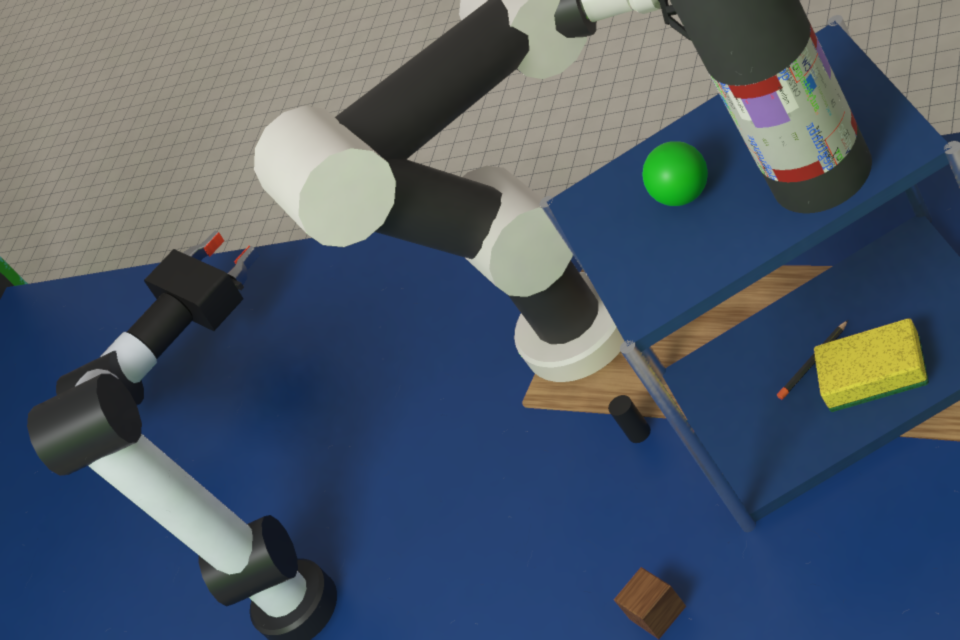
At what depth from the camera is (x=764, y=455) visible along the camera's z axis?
5.451 feet

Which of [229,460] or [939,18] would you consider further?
[939,18]

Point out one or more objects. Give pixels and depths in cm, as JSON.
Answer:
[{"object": "ball", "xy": [675, 173], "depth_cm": 148.3}, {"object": "block", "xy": [650, 602], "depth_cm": 158.5}]

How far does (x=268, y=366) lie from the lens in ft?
6.983

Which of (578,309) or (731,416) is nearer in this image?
(731,416)

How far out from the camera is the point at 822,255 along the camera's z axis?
1809 mm

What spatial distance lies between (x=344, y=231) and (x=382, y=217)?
0.040 meters

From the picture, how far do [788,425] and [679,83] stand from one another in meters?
1.631

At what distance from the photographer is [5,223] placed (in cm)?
405.3

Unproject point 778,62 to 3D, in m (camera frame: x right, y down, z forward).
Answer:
(0.230, -0.198, 1.327)

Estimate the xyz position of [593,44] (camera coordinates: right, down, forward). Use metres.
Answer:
(0.224, -0.545, 3.406)

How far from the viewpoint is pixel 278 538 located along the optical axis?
1772 millimetres

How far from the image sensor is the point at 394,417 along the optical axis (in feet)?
6.443

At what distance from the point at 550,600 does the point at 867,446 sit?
343mm

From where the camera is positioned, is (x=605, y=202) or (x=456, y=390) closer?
(x=605, y=202)

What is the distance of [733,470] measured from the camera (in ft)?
5.472

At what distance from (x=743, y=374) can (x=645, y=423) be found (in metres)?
0.112

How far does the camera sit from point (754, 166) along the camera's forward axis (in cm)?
151.2
